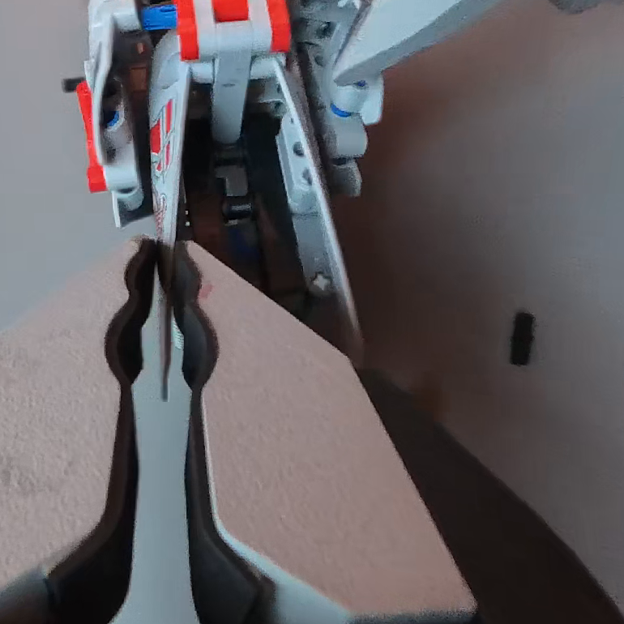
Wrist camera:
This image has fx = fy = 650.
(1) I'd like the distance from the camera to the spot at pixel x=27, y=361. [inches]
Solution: about 3.5 in
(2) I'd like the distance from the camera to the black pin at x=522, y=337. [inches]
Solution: about 8.8 in
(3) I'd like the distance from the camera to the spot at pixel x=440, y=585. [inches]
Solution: about 2.8 in
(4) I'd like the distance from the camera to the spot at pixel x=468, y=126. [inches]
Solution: about 9.9 in
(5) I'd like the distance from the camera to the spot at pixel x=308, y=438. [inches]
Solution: about 3.4 in
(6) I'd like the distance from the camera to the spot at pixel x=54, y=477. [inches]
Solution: about 2.9 in
